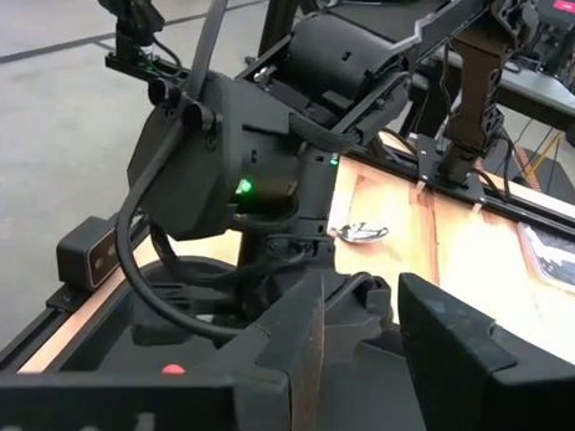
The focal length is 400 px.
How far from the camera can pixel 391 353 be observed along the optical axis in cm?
38.6

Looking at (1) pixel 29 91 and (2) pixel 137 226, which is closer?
(2) pixel 137 226

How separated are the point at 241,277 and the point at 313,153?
0.294 feet

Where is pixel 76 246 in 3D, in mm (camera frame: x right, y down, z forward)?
(-167, 25, 339)

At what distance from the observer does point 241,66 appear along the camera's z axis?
351.3 centimetres

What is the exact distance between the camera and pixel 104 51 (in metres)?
3.045

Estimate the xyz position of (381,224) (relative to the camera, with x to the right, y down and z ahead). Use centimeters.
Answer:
(13.7, 1.3, 57.0)

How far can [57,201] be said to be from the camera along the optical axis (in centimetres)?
172.7

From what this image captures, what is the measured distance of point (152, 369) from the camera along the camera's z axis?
31.7 cm

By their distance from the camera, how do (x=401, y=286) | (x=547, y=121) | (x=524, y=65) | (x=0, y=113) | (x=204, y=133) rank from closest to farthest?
1. (x=401, y=286)
2. (x=204, y=133)
3. (x=547, y=121)
4. (x=524, y=65)
5. (x=0, y=113)

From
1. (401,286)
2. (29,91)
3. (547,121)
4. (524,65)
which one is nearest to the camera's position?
(401,286)

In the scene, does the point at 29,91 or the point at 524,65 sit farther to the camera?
the point at 29,91

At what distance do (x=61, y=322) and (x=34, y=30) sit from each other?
3.393m

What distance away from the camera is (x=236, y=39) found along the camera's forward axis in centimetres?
406.4

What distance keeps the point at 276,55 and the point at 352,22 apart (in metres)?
0.050

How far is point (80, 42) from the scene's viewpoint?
3046 millimetres

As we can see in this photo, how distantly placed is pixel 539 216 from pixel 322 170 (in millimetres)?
623

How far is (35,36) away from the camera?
2936mm

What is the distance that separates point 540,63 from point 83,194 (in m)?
1.847

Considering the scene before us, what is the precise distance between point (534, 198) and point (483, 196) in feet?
0.596

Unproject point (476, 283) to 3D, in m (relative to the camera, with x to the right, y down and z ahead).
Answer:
(0.253, 0.091, 0.514)

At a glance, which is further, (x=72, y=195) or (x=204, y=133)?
(x=72, y=195)

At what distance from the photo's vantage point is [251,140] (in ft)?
0.645
